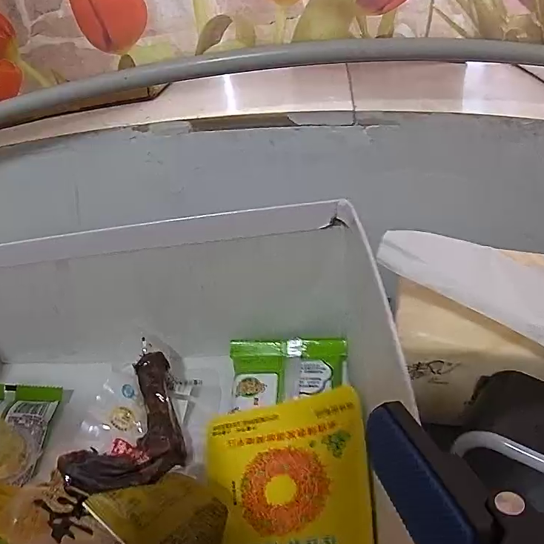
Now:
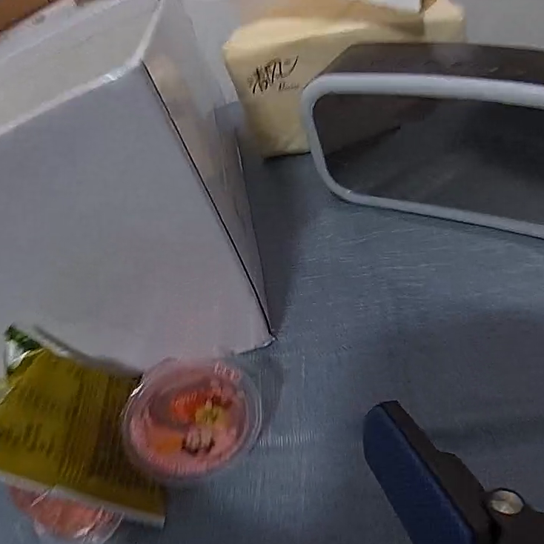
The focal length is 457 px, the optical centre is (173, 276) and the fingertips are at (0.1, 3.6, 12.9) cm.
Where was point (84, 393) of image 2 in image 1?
out of view
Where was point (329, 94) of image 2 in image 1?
[492, 450]
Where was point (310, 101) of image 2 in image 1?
[470, 443]
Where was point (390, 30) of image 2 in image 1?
out of view
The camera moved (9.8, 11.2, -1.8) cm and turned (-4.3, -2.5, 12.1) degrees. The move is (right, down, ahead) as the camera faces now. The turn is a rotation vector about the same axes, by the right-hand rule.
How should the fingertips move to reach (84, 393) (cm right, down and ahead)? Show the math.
In image 1: out of view, so can't triangulate
Estimated depth ≈ 15.7 cm
Right of the camera ≈ -3.2 cm
Down from the camera ≈ 4.2 cm
From the fingertips = (right, down, depth) − fingertips = (-3.2, 4.2, 15.7) − (0.1, 3.6, 12.9) = (-3.3, 0.6, 2.8) cm
Would the fingertips close on that exact spot? no
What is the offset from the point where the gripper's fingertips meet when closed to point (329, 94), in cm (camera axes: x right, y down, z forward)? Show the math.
In image 1: (492, 450)
Lens distortion: too large to triangulate
Estimated depth ≈ 17.7 cm
Right of the camera ≈ 6.7 cm
Down from the camera ≈ -7.8 cm
From the fingertips = (right, down, depth) − fingertips = (6.7, -7.8, 17.7) − (0.1, 3.6, 12.9) = (6.6, -11.4, 4.8) cm
Would the fingertips close on that exact spot? no
